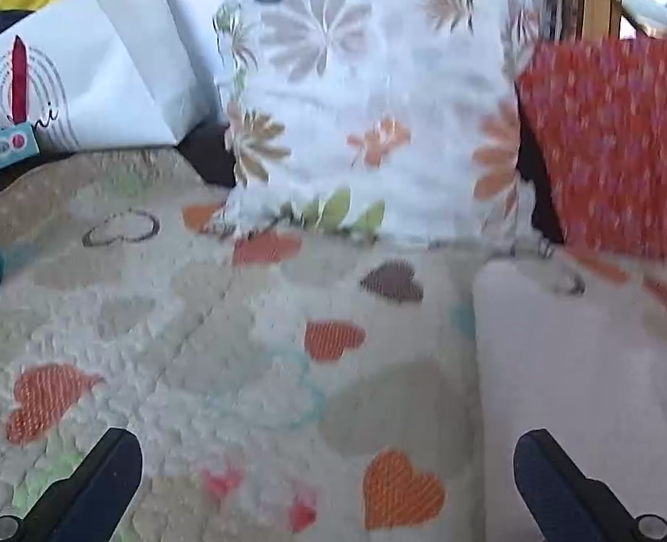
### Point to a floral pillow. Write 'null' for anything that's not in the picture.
x=378, y=110

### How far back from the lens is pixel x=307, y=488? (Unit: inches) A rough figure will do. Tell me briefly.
Estimated at 10 inches.

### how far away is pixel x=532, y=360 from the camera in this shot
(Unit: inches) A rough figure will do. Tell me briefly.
The depth is 11 inches.

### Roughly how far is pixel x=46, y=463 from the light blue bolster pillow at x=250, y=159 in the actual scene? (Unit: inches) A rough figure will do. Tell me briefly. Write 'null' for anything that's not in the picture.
null

